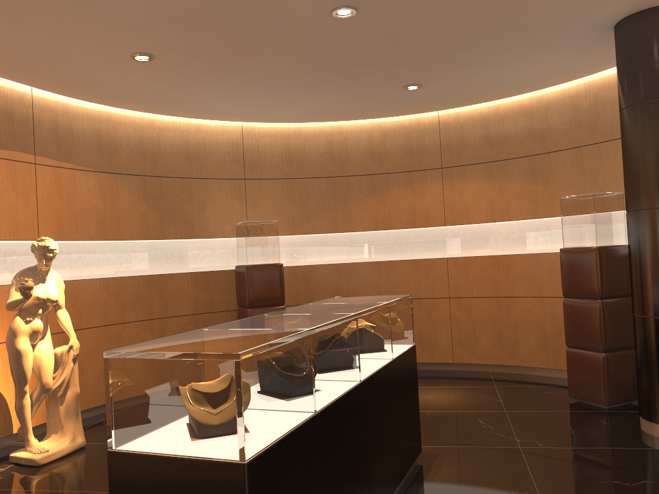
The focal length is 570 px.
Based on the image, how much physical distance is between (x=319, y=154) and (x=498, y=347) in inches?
132

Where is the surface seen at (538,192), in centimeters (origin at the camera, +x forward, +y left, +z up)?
(666, -244, 64)

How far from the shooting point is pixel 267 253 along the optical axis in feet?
21.5

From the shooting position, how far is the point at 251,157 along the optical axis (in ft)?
24.2

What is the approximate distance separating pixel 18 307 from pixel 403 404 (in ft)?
10.2

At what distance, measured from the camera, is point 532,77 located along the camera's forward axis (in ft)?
19.7

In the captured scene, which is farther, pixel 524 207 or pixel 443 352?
pixel 443 352

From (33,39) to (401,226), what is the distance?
467 centimetres

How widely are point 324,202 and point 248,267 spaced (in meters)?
1.63

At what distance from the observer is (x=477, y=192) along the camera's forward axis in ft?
23.3

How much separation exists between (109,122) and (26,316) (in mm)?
2548

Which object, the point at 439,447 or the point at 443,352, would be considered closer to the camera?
the point at 439,447

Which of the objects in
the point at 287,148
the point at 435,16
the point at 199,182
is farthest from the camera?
the point at 287,148

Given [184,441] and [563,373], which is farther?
[563,373]

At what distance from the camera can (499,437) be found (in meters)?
4.64

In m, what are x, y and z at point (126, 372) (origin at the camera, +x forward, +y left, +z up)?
(2.14, 0.76, -0.47)

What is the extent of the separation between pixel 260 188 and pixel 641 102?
4.45 metres

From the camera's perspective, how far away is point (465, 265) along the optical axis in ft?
23.6

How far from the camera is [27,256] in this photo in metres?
5.40

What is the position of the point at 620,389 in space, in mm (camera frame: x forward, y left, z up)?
(5251, -2679, -1312)

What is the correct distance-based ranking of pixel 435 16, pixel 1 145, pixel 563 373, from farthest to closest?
1. pixel 563 373
2. pixel 1 145
3. pixel 435 16

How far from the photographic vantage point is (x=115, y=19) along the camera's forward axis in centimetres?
406

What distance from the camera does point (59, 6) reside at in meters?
3.81
